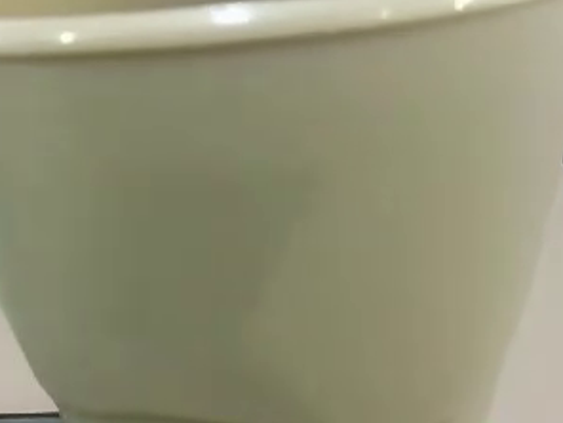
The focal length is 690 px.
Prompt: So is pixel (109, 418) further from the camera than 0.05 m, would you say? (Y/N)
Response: Y

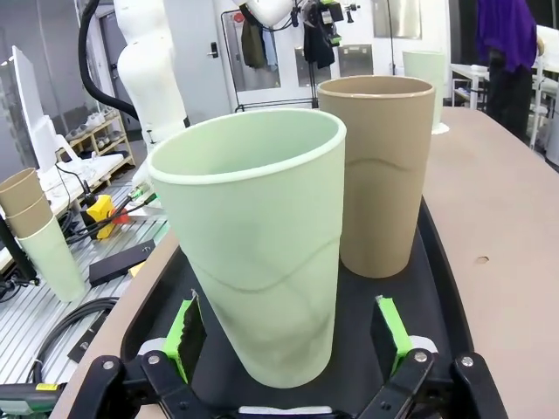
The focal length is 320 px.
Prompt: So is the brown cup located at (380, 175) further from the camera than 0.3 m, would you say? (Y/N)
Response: N

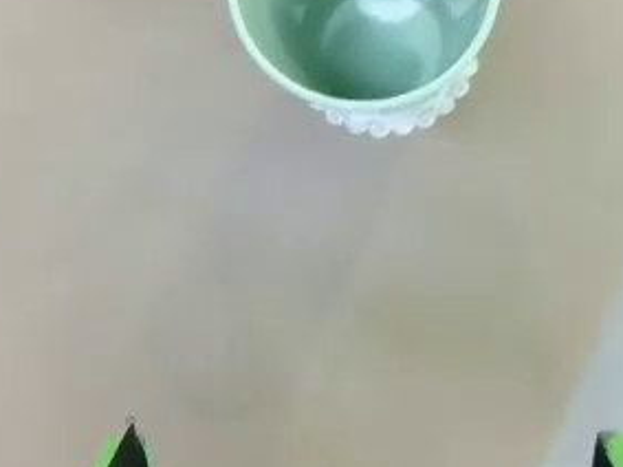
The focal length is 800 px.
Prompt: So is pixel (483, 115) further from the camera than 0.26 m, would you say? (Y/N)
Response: Y

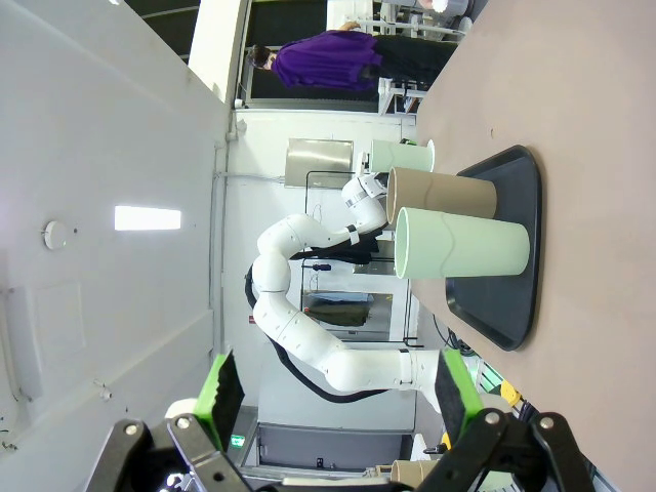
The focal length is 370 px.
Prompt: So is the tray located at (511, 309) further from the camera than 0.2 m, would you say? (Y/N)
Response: Y

